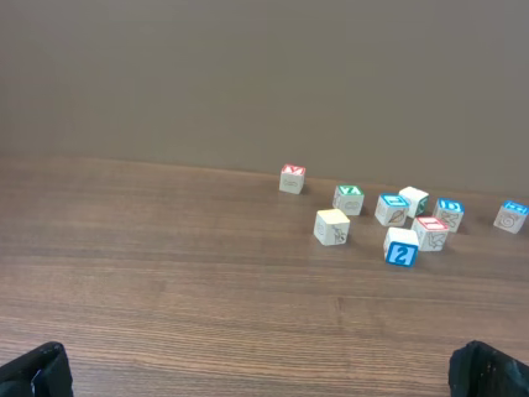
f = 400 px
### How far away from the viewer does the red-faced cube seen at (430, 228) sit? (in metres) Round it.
I'd say 0.46 metres.

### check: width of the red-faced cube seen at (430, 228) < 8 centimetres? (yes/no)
yes

